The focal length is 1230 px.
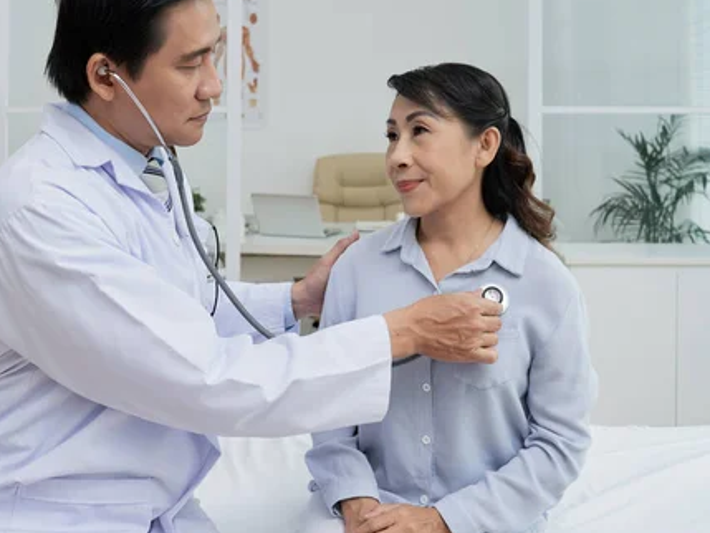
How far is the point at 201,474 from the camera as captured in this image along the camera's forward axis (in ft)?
5.65

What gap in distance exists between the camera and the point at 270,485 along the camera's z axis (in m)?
2.18

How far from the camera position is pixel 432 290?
1.91 meters

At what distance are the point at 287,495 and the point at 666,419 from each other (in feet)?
6.90

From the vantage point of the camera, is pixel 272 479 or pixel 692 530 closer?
pixel 692 530

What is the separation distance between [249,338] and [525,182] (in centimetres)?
65

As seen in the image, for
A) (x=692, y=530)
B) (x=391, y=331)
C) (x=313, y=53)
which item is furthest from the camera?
(x=313, y=53)

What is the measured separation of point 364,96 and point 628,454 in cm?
507

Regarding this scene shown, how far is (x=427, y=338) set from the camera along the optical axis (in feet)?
5.26

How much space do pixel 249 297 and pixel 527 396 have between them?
515 mm

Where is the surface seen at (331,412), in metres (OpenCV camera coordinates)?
(-0.03, 0.18, 1.53)

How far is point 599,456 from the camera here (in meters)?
2.31

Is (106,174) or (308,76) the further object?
(308,76)

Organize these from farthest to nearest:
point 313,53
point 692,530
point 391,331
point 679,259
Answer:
point 313,53 > point 679,259 > point 692,530 > point 391,331

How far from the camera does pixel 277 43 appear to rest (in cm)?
716

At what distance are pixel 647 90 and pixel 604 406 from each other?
1.14 metres

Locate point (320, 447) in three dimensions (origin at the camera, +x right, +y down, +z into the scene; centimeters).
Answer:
(-5, 28, 188)

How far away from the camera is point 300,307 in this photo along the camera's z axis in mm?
2101

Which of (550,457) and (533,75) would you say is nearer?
(550,457)

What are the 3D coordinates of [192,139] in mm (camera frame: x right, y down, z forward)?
(-226, -176, 1708)

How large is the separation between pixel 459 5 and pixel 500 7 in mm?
239

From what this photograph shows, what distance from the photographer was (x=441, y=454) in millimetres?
1858

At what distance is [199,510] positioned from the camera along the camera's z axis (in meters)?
1.80
